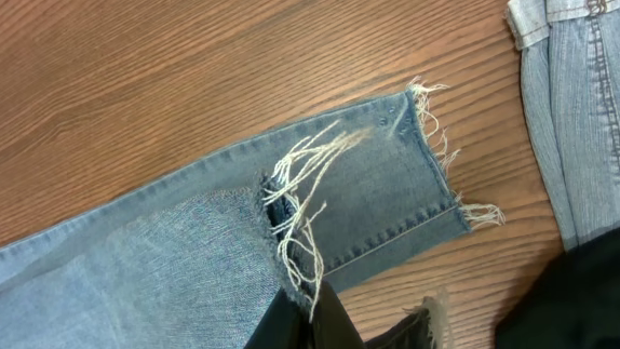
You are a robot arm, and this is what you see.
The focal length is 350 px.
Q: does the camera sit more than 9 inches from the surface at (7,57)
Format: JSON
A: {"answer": true}
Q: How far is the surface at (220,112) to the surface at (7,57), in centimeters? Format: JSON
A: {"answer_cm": 25.8}
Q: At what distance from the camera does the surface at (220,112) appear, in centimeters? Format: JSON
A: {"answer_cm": 31.4}
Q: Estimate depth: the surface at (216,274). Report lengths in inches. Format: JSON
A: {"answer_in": 12.5}
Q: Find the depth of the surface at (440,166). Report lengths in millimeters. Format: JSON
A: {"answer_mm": 275}
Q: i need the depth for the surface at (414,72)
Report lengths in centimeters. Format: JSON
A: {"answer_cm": 27.6}
